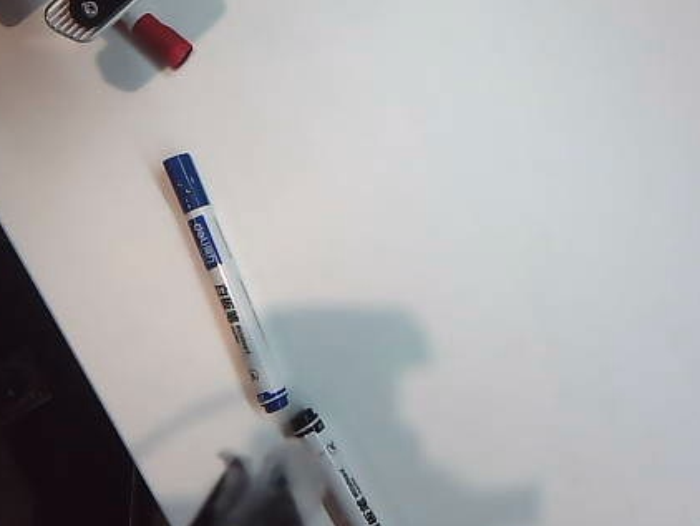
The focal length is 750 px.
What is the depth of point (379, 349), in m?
0.414
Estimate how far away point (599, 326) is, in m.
0.434
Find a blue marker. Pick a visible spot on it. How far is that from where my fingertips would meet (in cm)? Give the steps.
Where the fingertips would meet: at (259, 464), depth ≈ 9.6 cm
Blue marker: at (214, 254), depth ≈ 39.7 cm
Forward = object depth - fingertip depth = 39.7 - 9.6 = 30.1 cm
Right of the fingertips ≈ -5.2 cm
Down from the fingertips ≈ 0.7 cm
Straight-line distance = √(forward² + right² + down²) = √(30.1² + (-5.2)² + 0.7²) = 30.6 cm
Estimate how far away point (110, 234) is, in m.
0.404
